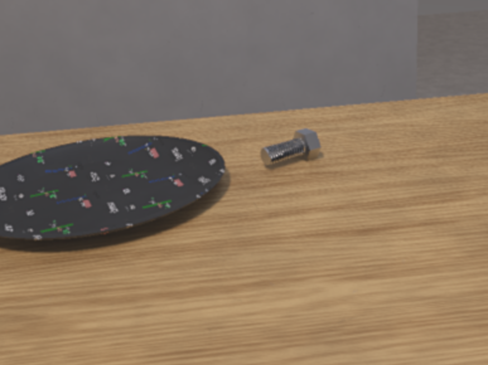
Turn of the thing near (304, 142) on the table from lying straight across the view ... 30 degrees
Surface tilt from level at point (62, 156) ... 24 degrees
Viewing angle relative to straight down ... 67 degrees
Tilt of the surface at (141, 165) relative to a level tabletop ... 1 degree
